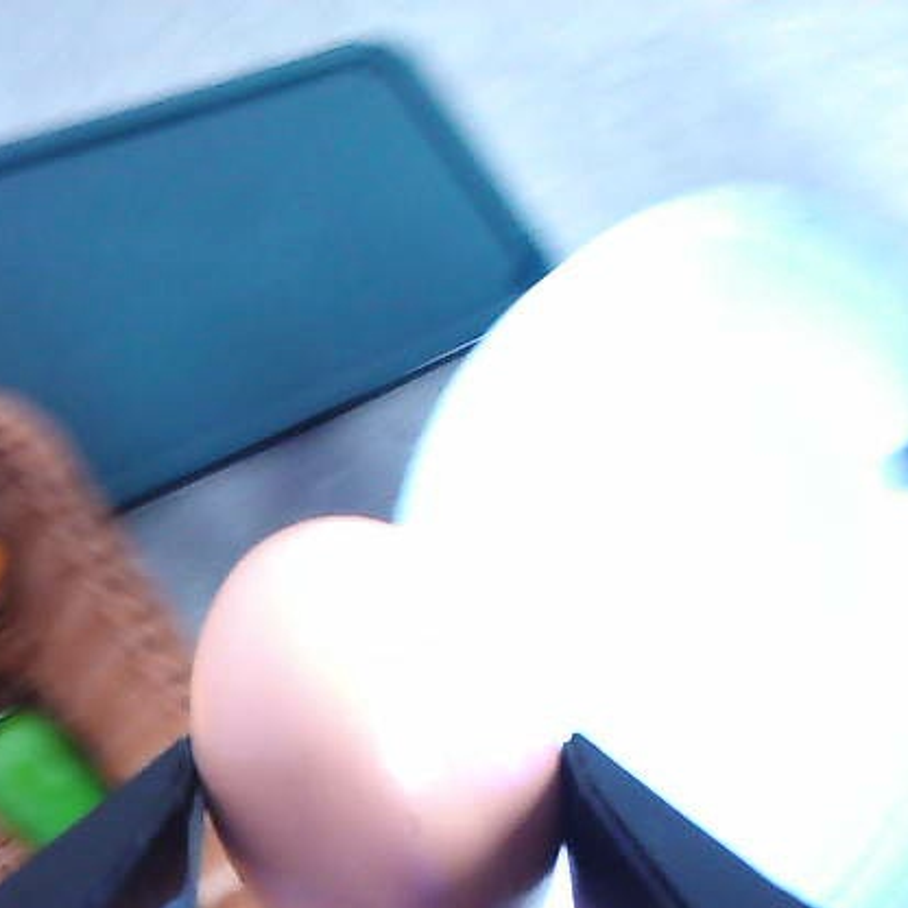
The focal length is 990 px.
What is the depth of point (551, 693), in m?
0.113
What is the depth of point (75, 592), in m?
0.313
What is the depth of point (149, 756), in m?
0.310
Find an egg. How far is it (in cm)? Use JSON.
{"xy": [380, 769], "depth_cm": 9.5}
